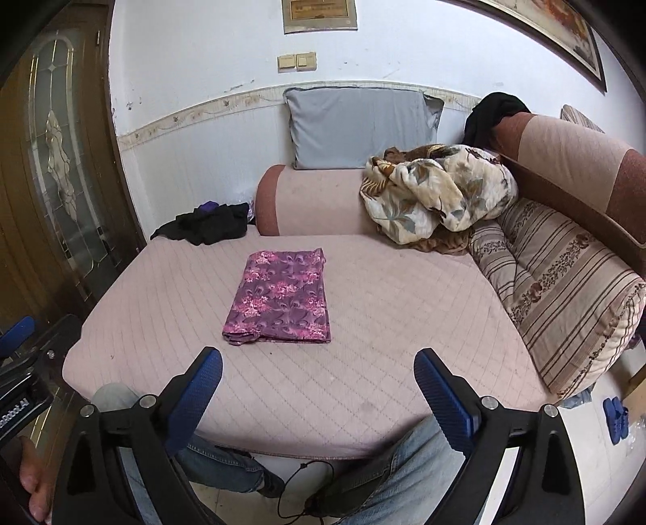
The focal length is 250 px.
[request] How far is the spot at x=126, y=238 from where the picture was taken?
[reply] approx. 1089 millimetres
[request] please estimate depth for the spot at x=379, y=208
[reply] approx. 798 millimetres
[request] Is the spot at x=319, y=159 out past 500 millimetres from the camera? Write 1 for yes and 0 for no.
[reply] 1
